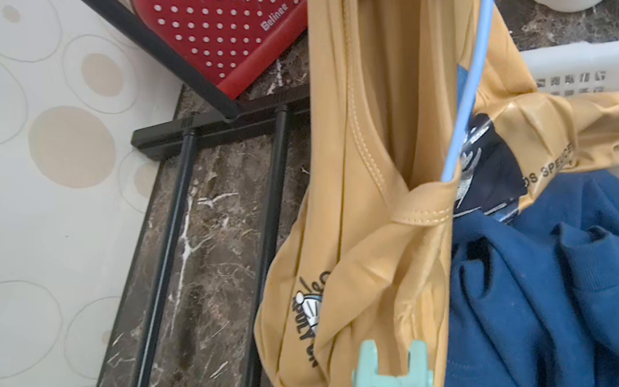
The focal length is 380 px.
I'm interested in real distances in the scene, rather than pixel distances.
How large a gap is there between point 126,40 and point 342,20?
59.5cm

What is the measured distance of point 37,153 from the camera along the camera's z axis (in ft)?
1.873

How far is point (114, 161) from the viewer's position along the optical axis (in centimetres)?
64.8

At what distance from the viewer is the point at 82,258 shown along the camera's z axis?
0.600 metres

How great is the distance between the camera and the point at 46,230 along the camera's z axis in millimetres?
571

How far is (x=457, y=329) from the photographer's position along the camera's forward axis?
7.23 inches

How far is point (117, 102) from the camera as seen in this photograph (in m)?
0.660

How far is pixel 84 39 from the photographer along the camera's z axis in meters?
0.629

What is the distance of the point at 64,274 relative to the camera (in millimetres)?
581

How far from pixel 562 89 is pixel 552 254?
0.160 m

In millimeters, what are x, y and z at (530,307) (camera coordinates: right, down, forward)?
(110, 53, 171)

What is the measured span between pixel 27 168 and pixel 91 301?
0.182m

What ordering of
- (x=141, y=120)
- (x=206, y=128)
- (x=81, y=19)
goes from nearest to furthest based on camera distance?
1. (x=206, y=128)
2. (x=81, y=19)
3. (x=141, y=120)

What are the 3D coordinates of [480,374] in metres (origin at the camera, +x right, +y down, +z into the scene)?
(0.091, 0.090, 0.186)

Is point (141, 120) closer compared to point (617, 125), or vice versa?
point (617, 125)

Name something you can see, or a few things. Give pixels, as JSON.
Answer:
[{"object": "mustard-yellow t-shirt", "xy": [366, 197]}, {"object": "blue wire hanger", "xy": [483, 12]}]

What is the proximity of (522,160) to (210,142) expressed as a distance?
18.30 inches

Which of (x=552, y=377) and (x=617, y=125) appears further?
(x=617, y=125)
